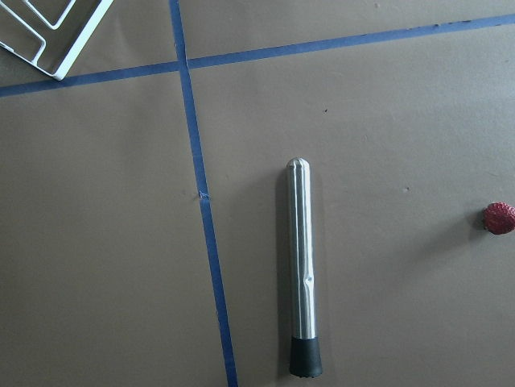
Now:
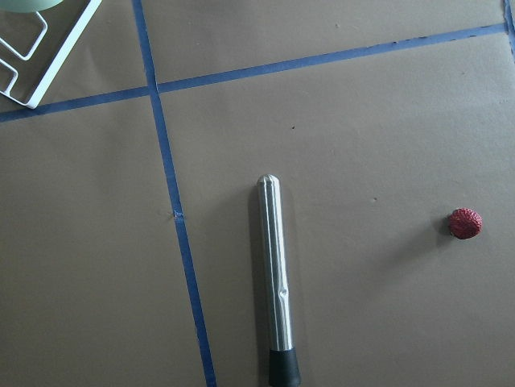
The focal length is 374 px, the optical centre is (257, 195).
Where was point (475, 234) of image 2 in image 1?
[511, 229]
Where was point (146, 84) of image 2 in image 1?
[175, 59]
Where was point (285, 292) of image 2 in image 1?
[310, 279]
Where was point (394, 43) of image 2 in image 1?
[436, 25]
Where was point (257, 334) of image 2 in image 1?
[279, 321]
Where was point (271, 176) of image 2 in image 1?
[301, 160]
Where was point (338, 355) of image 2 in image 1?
[361, 346]
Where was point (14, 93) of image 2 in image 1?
[41, 63]
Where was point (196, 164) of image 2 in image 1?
[224, 144]
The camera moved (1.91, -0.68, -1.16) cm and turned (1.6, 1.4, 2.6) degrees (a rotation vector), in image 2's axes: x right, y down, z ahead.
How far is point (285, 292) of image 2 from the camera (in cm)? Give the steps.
Match in image 1: (310, 279)
Lens distortion: small
With the camera's turn undone = (310, 279) rotated by (-1.6, -1.4, -2.6) degrees = (305, 287)
Shift in x = 305 − 285 = 20 px
Pixels from centre = 305 − 257 = 48 px
Depth = (focal length × move right − pixels from centre × move ahead) / shift = (374 × 1.91 − 48 × (-1.16)) / 20 = (714.34 − (-55.68)) / 20 = 770.02 / 20 = 38.5 cm
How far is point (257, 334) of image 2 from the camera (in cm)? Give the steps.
Match in image 1: (279, 321)
Lens distortion: small
With the camera's turn undone = (279, 321) rotated by (-1.6, -1.4, -2.6) degrees = (276, 332)
Shift in x = 276 − 257 = 19 px
Pixels from centre = 276 − 257 = 19 px
Depth = (focal length × move right − pixels from centre × move ahead) / shift = (374 × 1.91 − 19 × (-1.16)) / 19 = (714.34 − (-22.04)) / 19 = 736.38 / 19 = 38.8 cm
